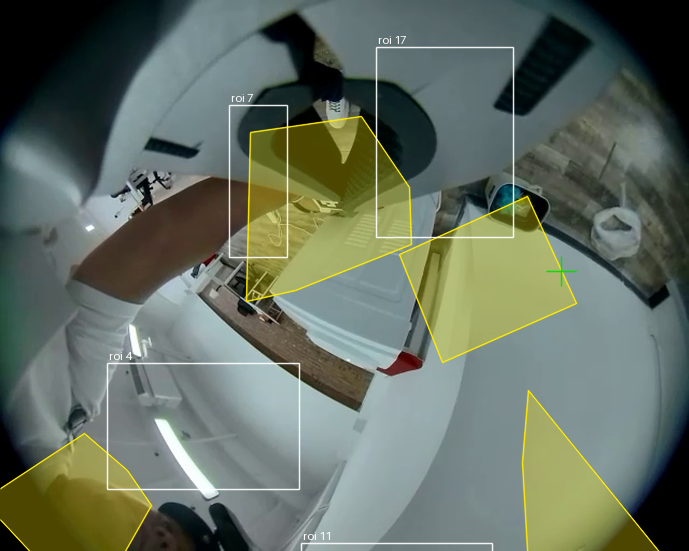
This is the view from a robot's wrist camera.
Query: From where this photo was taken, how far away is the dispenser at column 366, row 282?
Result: ~0.30 m
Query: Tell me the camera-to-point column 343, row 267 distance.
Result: ~0.32 m
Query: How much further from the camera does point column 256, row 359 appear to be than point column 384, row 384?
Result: ~0.88 m
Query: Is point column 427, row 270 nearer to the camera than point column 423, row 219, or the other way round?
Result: point column 423, row 219
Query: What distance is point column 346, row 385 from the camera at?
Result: ~2.35 m
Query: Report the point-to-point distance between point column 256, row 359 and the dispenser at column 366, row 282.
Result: ~3.25 m
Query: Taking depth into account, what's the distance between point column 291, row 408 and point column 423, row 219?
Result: ~3.02 m
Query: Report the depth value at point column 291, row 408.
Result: ~2.12 m
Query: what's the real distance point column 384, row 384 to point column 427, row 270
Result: ~1.52 m
